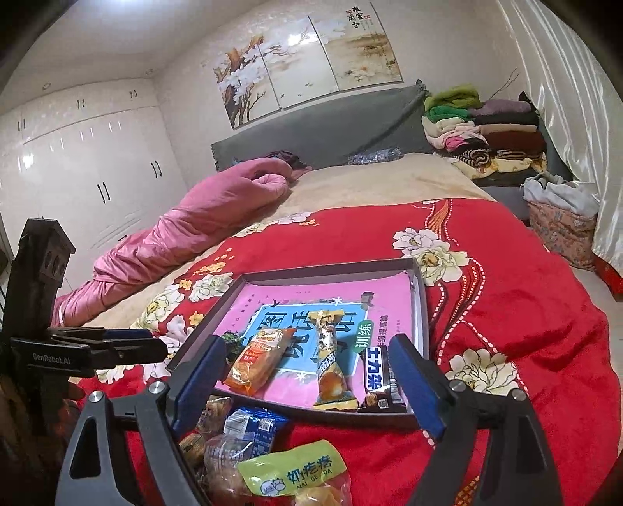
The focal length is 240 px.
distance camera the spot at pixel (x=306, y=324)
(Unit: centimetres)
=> Roughly 31.1 cm
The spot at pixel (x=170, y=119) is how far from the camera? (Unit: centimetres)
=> Roughly 225.4 cm
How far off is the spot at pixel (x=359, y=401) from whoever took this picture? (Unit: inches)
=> Roughly 7.6 in
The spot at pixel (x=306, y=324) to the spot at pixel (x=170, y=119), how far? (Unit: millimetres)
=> Roughly 3360 mm
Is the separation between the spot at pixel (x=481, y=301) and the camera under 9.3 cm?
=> Nope
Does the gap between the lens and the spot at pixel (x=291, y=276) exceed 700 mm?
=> Nope
